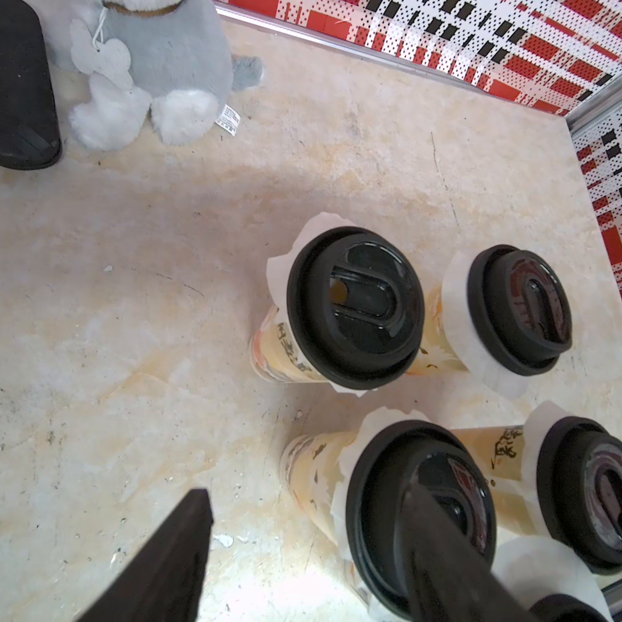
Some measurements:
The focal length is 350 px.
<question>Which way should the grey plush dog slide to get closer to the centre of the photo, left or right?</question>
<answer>Right</answer>
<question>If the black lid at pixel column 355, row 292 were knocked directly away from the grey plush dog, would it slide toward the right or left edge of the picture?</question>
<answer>Right</answer>
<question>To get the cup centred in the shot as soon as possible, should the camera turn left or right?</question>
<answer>Right</answer>
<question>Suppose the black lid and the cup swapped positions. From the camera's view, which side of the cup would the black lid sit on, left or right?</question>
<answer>Right</answer>
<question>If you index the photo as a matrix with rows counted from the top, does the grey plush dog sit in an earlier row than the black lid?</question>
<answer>Yes</answer>
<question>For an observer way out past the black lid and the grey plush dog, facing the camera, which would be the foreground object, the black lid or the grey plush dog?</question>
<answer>The grey plush dog</answer>
